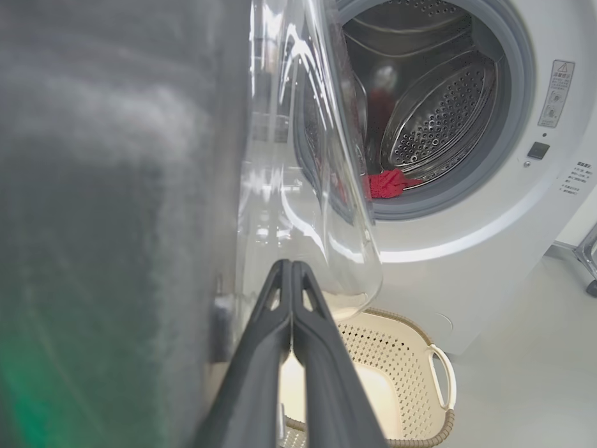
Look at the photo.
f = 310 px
How far back from the lens is the spot at pixel (404, 193)?
51.3 centimetres
Work out how far the caster leg @ (591, 262) is from the camera's viewpoint.
99.9 centimetres
Length of the straight line joining the spot at pixel (452, 206) and the caster leg @ (591, 262)?
91.6 centimetres
Tell me the distance from the viewpoint to the spot at pixel (453, 200).
46.6 centimetres
As seen in the photo, which lies farther from the camera: the spot at pixel (592, 26) or the spot at pixel (445, 145)?
the spot at pixel (445, 145)
